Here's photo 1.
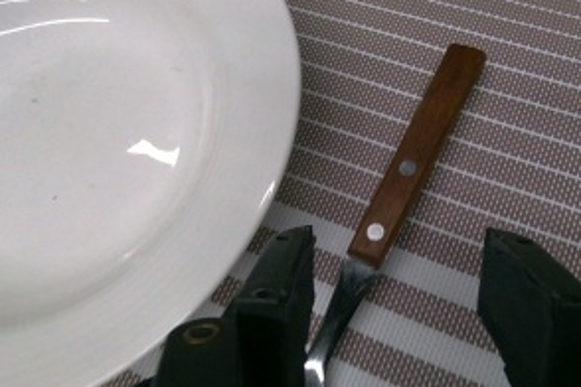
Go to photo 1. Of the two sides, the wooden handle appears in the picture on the right.
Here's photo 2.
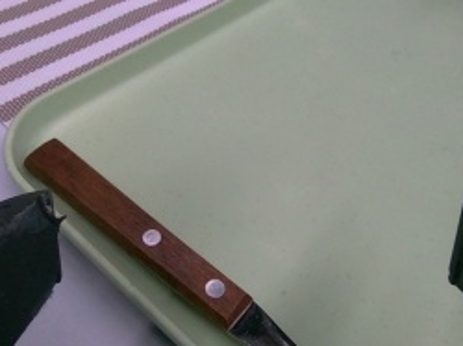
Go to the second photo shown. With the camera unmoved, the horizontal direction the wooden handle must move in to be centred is right.
